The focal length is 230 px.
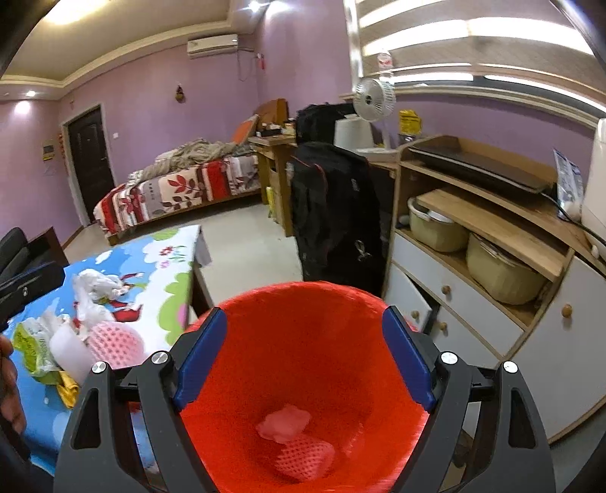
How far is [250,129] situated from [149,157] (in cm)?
171.1

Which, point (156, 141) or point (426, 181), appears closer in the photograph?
point (426, 181)

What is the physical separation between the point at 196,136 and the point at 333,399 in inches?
147.73

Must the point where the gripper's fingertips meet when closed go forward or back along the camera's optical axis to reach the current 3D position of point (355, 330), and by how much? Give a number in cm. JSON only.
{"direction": "forward", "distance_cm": 13.6}

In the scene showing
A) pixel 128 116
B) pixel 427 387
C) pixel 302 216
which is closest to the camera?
pixel 427 387

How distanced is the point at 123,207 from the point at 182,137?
171.3cm

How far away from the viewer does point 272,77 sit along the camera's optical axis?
7.206ft

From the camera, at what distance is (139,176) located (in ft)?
6.65

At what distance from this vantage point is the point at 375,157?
0.68m

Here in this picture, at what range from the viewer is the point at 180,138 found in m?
2.93

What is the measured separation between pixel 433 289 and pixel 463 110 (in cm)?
60.5

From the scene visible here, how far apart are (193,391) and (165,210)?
2.41 meters

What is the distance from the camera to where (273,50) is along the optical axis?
76.58 inches

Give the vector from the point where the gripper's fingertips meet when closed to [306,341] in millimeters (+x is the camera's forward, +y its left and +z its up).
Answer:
(179, 0, -90)

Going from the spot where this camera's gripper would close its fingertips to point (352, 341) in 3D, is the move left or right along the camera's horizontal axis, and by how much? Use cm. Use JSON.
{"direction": "right", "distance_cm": 5.9}

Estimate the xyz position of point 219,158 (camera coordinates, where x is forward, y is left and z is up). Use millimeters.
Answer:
(2571, 1048, 1121)

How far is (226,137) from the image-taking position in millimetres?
3181

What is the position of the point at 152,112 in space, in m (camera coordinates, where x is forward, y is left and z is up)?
(2.552, 2.357, 2.116)

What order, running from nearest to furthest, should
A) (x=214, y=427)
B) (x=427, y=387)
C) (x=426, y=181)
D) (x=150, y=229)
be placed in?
1. (x=427, y=387)
2. (x=214, y=427)
3. (x=426, y=181)
4. (x=150, y=229)

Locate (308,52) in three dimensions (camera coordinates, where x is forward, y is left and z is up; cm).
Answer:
(132.3, -2.9, 153.2)

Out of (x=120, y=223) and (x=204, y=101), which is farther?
(x=204, y=101)

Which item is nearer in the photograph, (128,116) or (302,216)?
(302,216)

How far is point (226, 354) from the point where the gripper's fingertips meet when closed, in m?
0.19

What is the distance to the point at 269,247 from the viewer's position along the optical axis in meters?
1.65

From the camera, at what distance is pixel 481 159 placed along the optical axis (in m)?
0.44

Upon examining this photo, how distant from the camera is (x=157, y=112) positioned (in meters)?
2.59

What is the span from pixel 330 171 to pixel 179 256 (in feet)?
1.54
